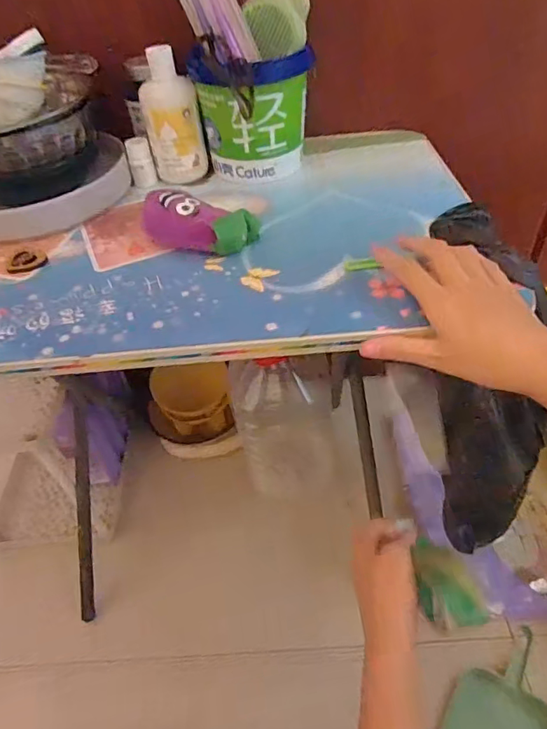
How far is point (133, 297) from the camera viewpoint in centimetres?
44.2

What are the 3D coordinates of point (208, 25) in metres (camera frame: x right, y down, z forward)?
(-0.070, -0.363, 0.531)

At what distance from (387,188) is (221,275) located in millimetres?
228

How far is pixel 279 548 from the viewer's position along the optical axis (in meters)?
0.883

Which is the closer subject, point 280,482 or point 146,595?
point 146,595

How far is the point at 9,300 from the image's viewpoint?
0.453 metres

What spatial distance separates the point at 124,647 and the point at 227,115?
76.5 centimetres

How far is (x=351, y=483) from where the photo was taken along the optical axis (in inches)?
34.73

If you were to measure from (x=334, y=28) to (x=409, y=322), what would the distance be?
1.477 feet

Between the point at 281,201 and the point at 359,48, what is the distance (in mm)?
260

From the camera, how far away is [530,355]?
322 millimetres

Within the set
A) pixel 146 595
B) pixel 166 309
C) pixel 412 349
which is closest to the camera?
pixel 412 349

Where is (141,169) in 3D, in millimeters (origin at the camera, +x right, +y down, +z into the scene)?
(-158, -233, 594)

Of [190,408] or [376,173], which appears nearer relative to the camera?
[376,173]

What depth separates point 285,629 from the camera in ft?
2.764

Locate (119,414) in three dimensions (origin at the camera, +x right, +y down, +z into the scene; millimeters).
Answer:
(-296, 96, 951)

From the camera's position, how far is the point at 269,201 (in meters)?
0.550

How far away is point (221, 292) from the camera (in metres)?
0.434

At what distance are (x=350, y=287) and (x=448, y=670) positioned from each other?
53.9 centimetres

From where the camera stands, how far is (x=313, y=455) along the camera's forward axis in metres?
0.904

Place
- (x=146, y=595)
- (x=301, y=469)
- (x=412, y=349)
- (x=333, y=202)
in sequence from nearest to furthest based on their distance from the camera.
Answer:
(x=412, y=349)
(x=333, y=202)
(x=146, y=595)
(x=301, y=469)

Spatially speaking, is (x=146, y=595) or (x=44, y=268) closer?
(x=44, y=268)

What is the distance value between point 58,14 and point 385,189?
0.420 meters
